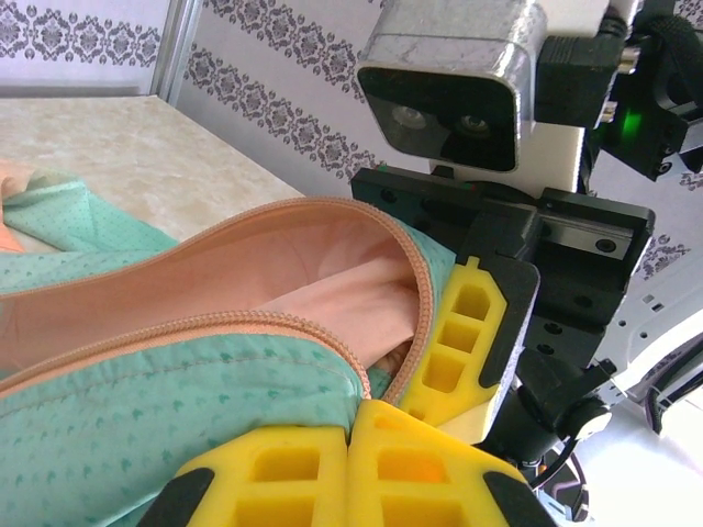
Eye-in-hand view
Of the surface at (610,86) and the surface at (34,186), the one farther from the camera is the surface at (34,186).
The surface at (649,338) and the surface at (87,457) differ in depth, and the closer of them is the surface at (87,457).
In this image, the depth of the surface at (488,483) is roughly 0.06 m.
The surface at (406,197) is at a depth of 0.16 m.
